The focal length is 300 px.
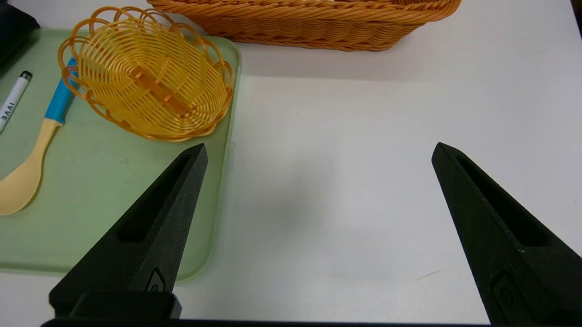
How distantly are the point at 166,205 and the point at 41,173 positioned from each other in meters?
0.297

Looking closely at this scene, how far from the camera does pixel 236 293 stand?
0.261 metres

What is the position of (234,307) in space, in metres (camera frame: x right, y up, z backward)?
(-0.051, -0.123, -0.257)

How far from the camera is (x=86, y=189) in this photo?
0.958 feet

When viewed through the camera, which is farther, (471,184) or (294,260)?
(294,260)

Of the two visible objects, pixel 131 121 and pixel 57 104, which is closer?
pixel 131 121

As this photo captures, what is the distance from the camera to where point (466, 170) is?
10.5 centimetres

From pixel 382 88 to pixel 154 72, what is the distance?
25.0 cm

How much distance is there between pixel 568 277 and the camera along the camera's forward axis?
0.222ft

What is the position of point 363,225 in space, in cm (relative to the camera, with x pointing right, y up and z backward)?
(6.7, -5.6, -28.1)

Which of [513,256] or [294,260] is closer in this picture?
[513,256]

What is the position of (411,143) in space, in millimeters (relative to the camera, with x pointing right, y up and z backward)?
(123, 25, -309)

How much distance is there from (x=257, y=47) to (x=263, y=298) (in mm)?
273

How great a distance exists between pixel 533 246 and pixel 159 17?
0.370m

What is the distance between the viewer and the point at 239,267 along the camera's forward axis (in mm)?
268

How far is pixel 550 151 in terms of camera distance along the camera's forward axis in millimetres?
306

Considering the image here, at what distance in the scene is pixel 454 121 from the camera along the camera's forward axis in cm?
31.8

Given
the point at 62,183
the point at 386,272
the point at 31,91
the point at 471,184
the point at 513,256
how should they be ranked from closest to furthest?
the point at 513,256 < the point at 471,184 < the point at 386,272 < the point at 62,183 < the point at 31,91

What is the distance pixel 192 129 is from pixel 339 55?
0.189 metres

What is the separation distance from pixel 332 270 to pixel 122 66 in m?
0.303

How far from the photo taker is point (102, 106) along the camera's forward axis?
0.277m

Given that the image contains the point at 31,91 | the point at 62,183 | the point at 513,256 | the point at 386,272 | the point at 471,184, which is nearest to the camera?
the point at 513,256

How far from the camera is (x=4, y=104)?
12.42 inches
